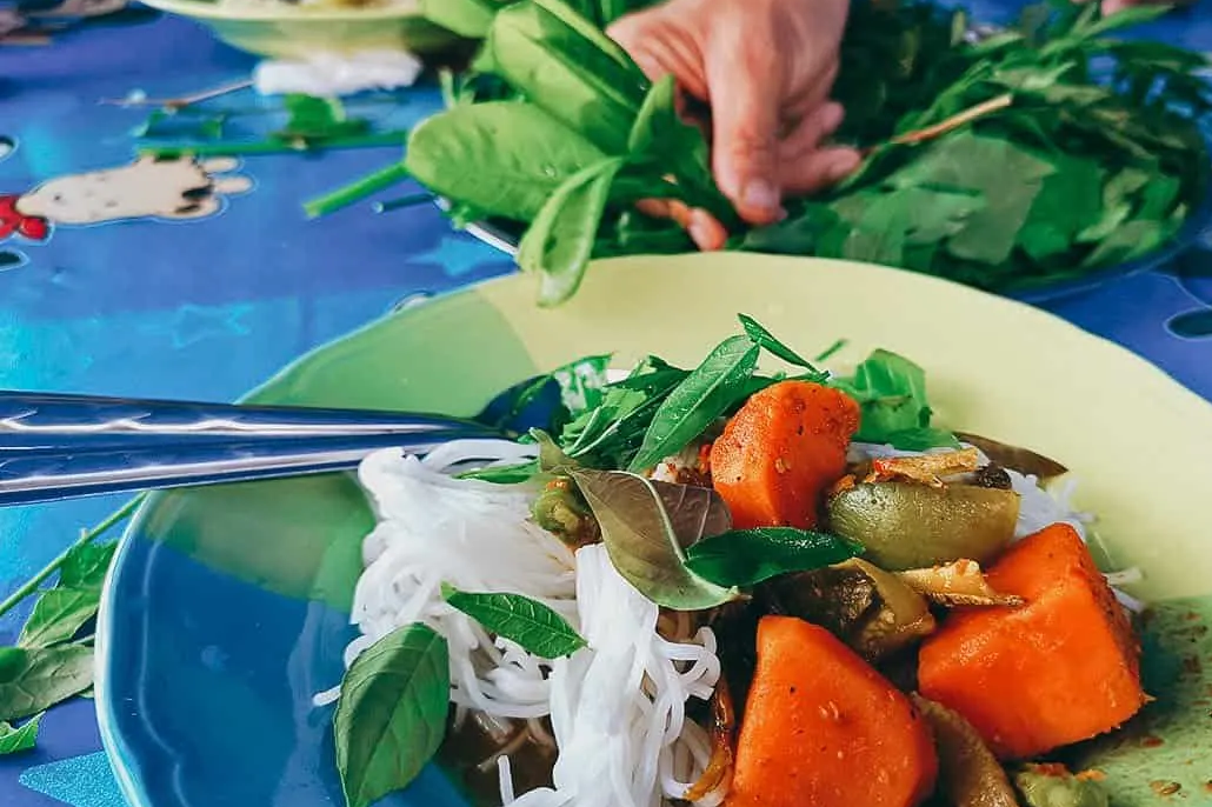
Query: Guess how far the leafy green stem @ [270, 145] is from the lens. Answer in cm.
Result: Around 63.4 cm.
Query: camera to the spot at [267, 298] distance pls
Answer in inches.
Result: Around 21.2 in.
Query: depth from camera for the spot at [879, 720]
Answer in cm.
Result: Around 36.6 cm.
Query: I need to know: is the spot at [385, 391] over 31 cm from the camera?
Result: Yes.
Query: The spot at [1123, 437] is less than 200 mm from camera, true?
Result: No.
